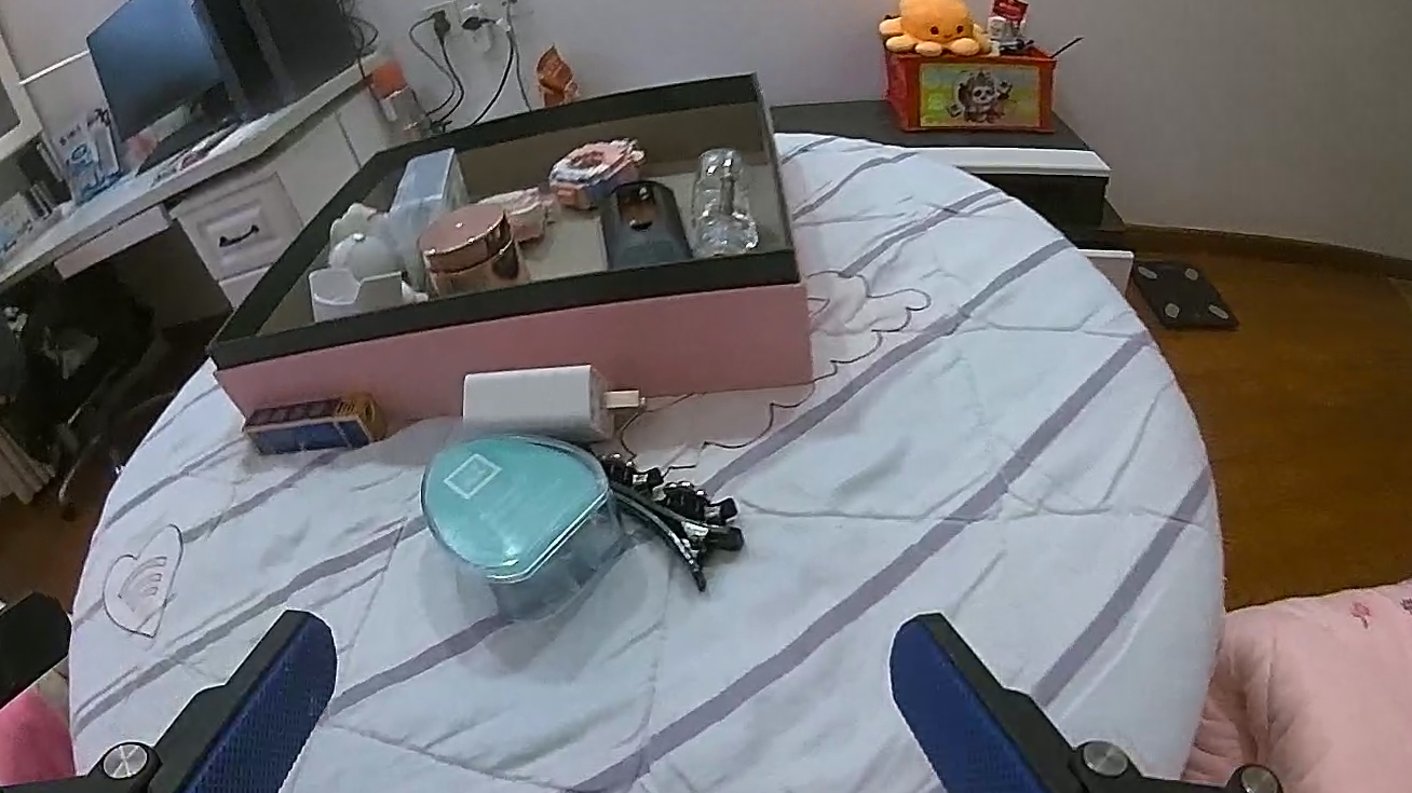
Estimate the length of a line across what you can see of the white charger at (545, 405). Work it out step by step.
True span ≈ 6.5 cm
Edges: (463, 405), (637, 405)
Apparent span = 637 - 463 = 174 px
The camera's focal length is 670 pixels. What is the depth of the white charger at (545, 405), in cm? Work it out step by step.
Distance from the camera = focal length × true span / apparent span = 670 × 6.5 / 174 = 25.0 cm
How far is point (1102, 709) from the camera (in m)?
0.13
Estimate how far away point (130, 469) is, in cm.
33.7
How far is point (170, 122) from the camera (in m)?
1.45
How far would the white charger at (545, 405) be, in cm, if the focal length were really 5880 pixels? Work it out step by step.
Distance from the camera = focal length × true span / apparent span = 5880 × 6.5 / 174 = 219.7 cm
